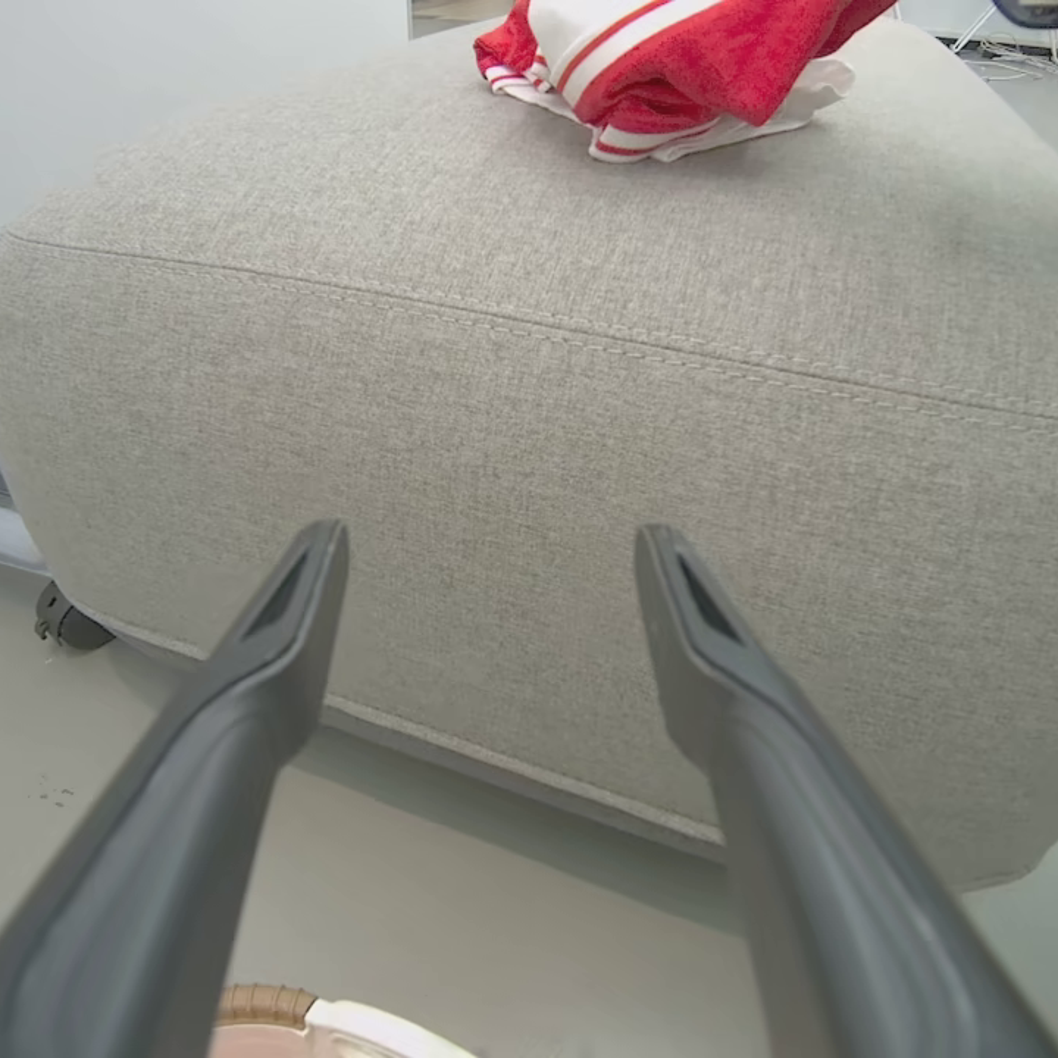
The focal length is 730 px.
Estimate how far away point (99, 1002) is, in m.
0.05
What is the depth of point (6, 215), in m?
0.59
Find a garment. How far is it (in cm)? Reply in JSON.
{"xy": [681, 75], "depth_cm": 24.9}
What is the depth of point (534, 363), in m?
0.25
